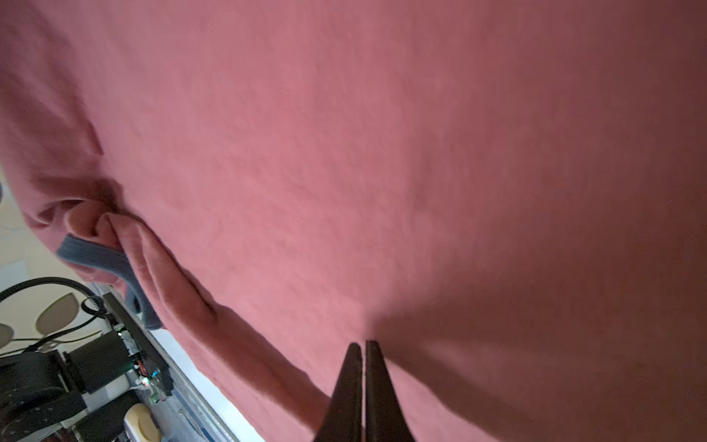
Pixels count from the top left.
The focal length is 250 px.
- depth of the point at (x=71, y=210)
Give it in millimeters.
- Around 205 mm.
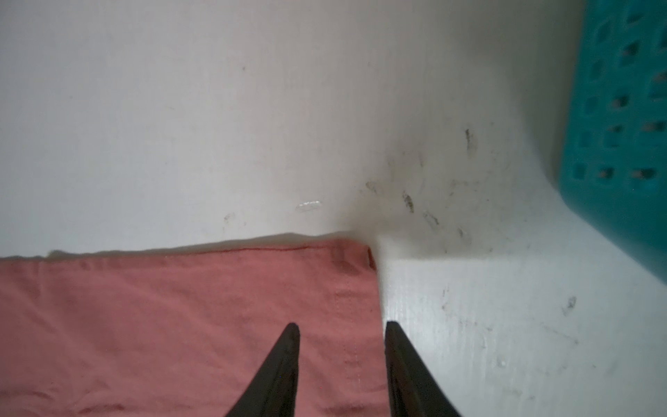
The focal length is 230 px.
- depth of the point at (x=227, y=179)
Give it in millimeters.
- Around 122 mm.
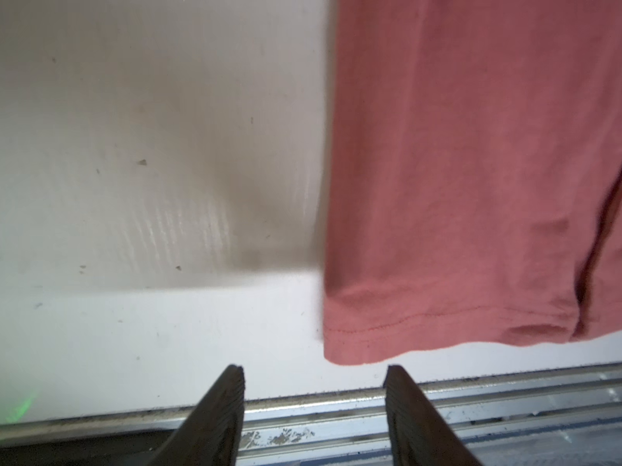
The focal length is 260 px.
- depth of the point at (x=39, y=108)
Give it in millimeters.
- Around 92 mm.
